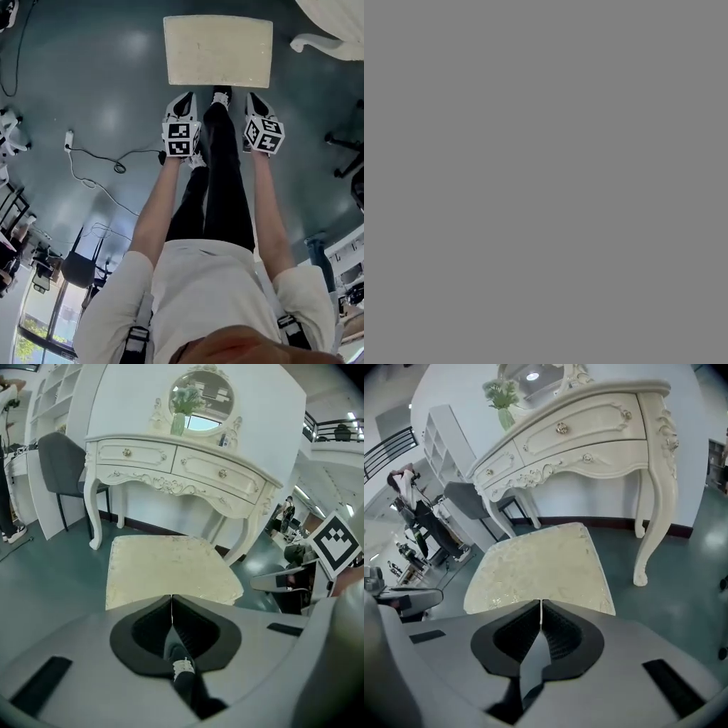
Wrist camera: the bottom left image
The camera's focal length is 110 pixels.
What depth does the camera see the spot at pixel <213, 518> at?
=> Approx. 934 millimetres.
How much more depth does the spot at pixel <242, 568> have than the dressing table at <182, 467>?
=> Approx. 715 millimetres.
the depth at the spot at pixel <200, 452>?
=> Approx. 341 millimetres.
What's the distance between the dressing table at <182, 467> and the spot at pixel <200, 452>?
=> Approx. 93 millimetres.
In this image, which is closer: the spot at pixel <117, 620> or the spot at pixel <186, 505>?
=> The spot at pixel <117, 620>.
Depth to the spot at pixel <229, 514>, please.
=> Approx. 452 millimetres.
how far away is the spot at pixel <84, 606> from the camera in this shot
=> Approx. 391 millimetres.
